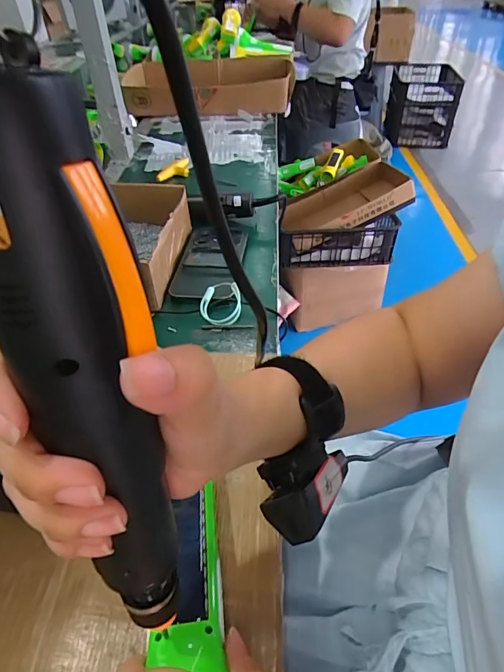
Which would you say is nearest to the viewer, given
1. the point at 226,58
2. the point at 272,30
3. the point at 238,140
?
the point at 238,140

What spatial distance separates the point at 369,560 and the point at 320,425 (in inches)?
6.56

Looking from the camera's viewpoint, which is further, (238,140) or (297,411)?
(238,140)

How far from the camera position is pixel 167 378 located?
0.403 feet

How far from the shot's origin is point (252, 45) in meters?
1.105

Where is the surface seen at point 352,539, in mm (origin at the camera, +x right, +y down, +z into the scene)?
(88, 177, 371)

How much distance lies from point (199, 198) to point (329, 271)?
2.552 ft

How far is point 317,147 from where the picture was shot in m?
1.832

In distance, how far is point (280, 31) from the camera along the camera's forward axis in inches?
60.72

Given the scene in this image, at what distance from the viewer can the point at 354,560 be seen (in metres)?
0.352

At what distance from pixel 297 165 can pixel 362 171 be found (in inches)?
9.77

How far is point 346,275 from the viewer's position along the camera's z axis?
136.7cm

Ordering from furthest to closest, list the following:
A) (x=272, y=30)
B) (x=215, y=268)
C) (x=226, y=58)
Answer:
(x=272, y=30), (x=226, y=58), (x=215, y=268)

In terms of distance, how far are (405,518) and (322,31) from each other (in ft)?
6.048

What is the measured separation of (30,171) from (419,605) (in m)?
0.280

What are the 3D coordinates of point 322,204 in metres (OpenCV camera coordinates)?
(0.243, -0.452, 1.466)

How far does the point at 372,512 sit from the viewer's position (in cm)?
37.9

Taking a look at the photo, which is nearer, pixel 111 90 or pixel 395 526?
pixel 395 526

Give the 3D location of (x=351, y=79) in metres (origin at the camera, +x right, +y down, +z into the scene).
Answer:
(0.374, -0.964, 1.606)

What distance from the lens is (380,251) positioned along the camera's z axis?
4.370 feet

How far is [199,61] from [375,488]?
1168 mm

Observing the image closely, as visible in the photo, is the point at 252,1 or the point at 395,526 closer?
the point at 395,526

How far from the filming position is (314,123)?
65.20 inches
